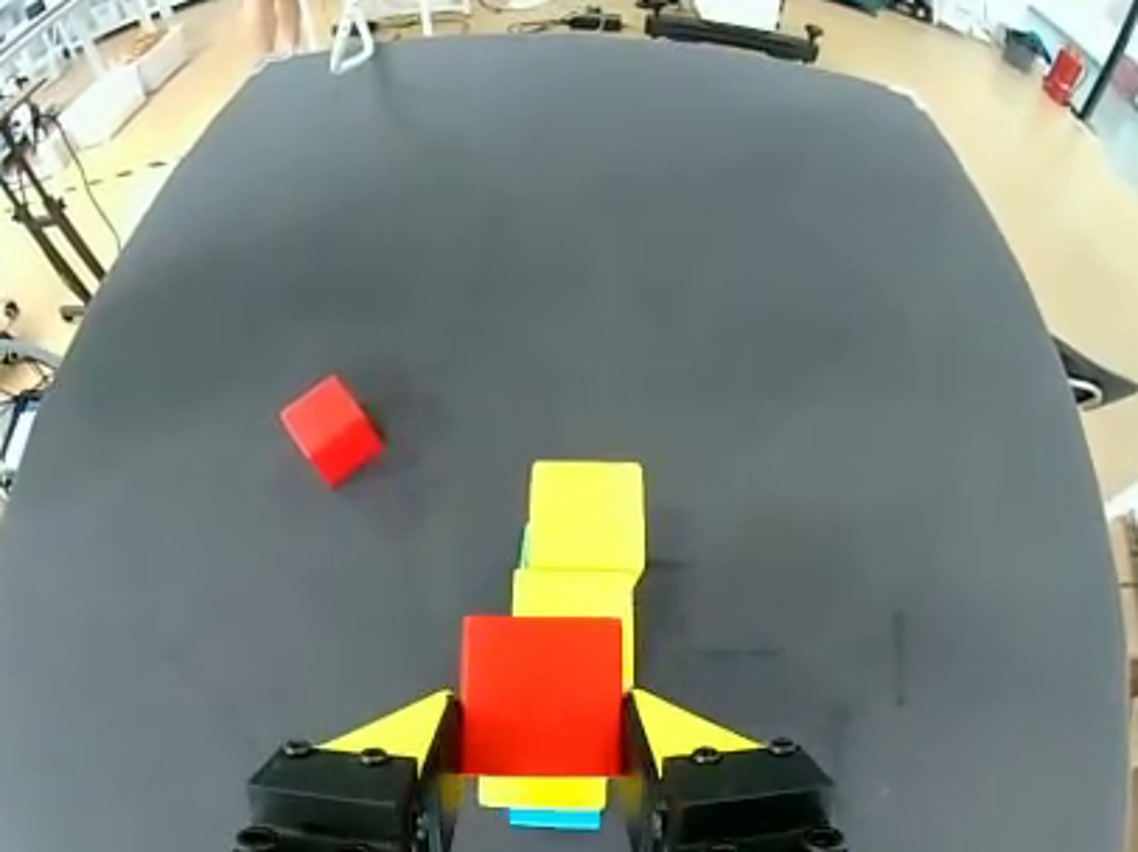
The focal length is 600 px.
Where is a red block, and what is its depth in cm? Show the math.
Pixel: (539, 699)
Edges: (461, 696), (620, 696)
Apparent size = 620 - 461 = 159 px
Real size ≈ 3.0 cm
Depth = focal length · real size / apparent size = 600 · 3.0 / 159 = 11.3 cm
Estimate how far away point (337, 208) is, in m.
0.329
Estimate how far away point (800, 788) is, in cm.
7.3
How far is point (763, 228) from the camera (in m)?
0.318
